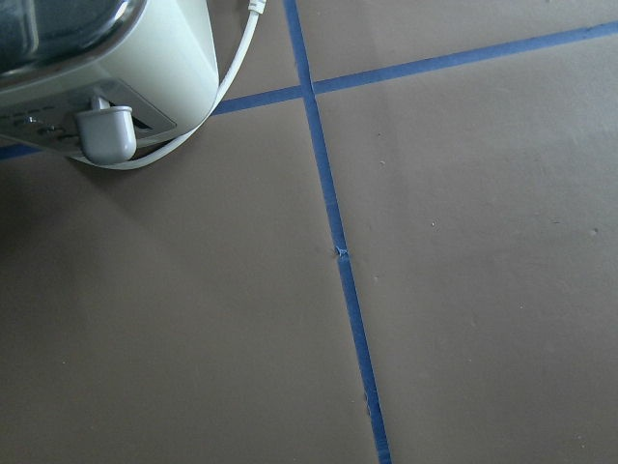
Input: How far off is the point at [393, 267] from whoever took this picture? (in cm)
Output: 36.1
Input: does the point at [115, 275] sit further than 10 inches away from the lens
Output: Yes
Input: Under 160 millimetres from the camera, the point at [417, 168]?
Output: No
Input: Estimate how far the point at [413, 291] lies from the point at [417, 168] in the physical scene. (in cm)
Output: 9.9
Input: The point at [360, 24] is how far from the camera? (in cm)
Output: 35.8
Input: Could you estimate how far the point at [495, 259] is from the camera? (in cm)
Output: 36.2
